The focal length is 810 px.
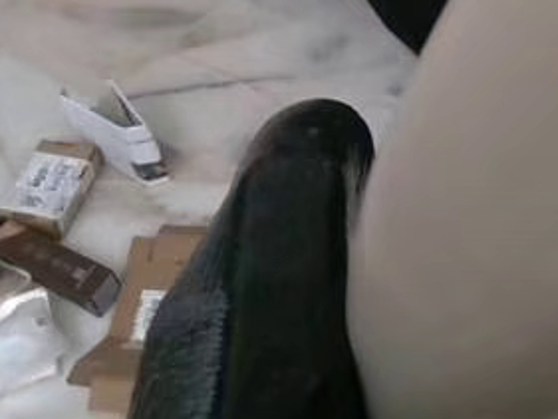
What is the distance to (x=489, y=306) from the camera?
0.251 ft

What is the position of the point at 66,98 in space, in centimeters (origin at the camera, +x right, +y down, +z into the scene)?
(-26.4, -14.0, 101.9)

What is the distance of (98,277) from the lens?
922 millimetres

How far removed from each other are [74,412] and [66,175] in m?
0.297

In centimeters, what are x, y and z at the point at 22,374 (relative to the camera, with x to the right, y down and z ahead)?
(-26.9, 17.2, 89.1)

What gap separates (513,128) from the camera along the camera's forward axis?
0.066 meters

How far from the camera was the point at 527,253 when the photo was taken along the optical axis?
2.79 inches

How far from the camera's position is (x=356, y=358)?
74 millimetres

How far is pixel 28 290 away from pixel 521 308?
925mm

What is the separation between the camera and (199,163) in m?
1.056

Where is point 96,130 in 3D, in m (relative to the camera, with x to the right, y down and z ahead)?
(-0.226, -0.100, 1.016)

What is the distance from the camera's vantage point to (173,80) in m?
1.156

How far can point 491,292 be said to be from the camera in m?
0.075

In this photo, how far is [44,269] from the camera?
941mm
